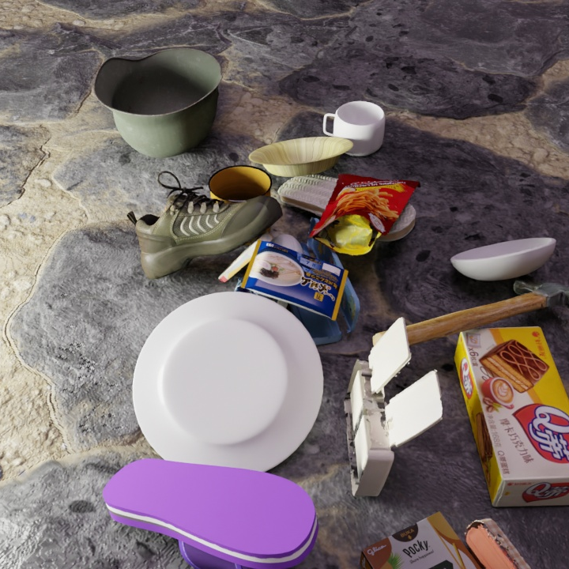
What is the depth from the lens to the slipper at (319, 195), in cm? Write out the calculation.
Edge pixels: (282, 183), (412, 228)
True size across the line of sight: about 22.8 cm
Size in the image = sqrt((412 - 282)^2 + (228 - 183)^2) = 138 px
Focal length: about 730 px
Depth = focal length * true size / size in the image = 730 * 22.8 / 138 = 120.6 cm
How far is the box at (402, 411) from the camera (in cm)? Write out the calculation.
Edge pixels: (402, 318), (354, 495)
True size across the line of sight: about 21.2 cm
Size in the image = sqrt((402 - 354)^2 + (495 - 318)^2) = 183 px
Depth = focal length * true size / size in the image = 730 * 21.2 / 183 = 84.6 cm
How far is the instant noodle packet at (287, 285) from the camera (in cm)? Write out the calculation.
Edge pixels: (250, 262), (342, 294)
True size across the line of sight: about 13.4 cm
Size in the image = sqrt((342 - 250)^2 + (294 - 262)^2) = 97 px
Depth = focal length * true size / size in the image = 730 * 13.4 / 97 = 100.8 cm
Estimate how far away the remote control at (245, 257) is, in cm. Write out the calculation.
Edge pixels: (270, 233), (221, 282)
True size across the line of sight: about 10.3 cm
Size in the image = sqrt((270 - 221)^2 + (282 - 233)^2) = 69 px
Depth = focal length * true size / size in the image = 730 * 10.3 / 69 = 109.0 cm
